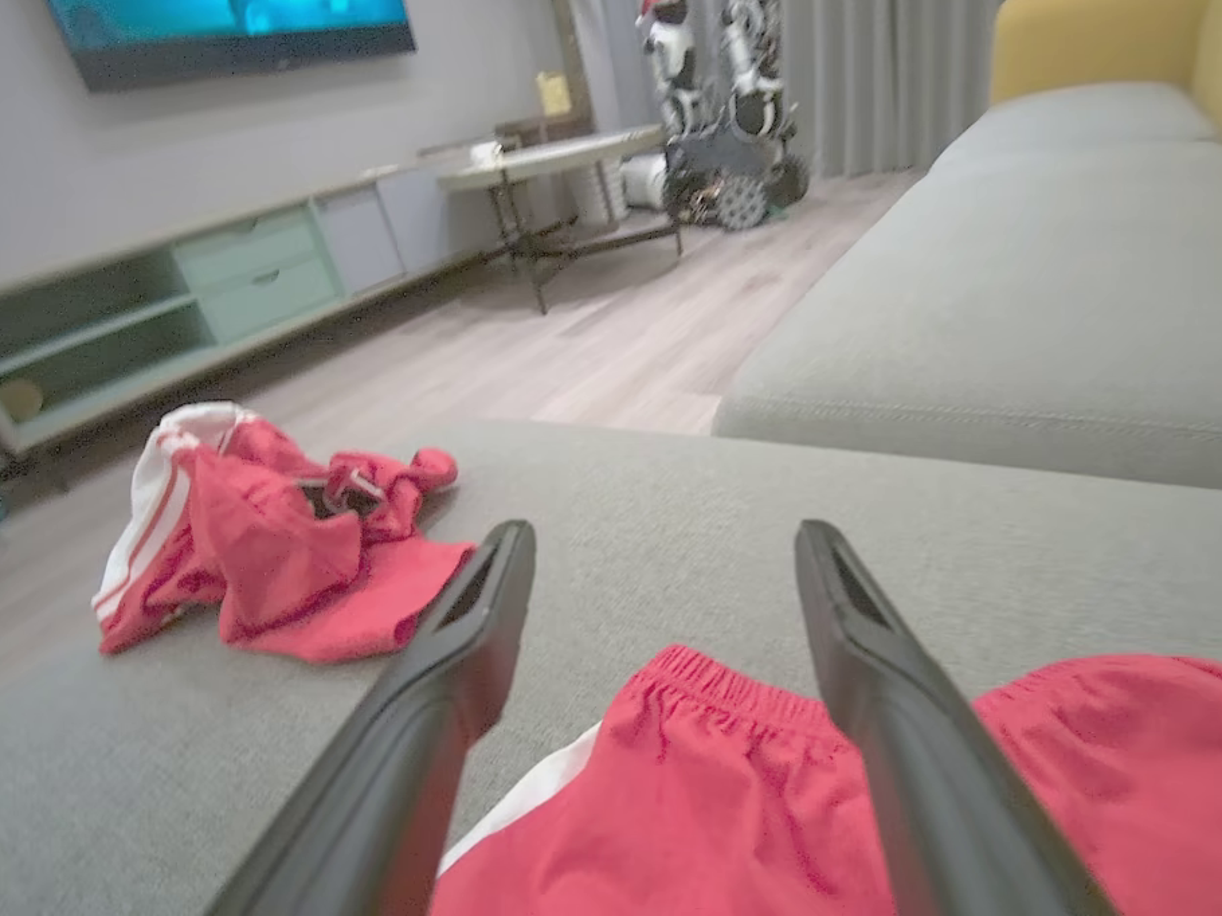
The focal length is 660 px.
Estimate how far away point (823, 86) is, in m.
3.241
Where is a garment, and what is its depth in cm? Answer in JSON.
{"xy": [253, 537], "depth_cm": 33.0}
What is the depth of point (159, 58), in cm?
184.3
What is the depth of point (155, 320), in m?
1.977
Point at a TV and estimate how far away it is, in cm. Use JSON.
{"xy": [175, 14], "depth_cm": 185.5}
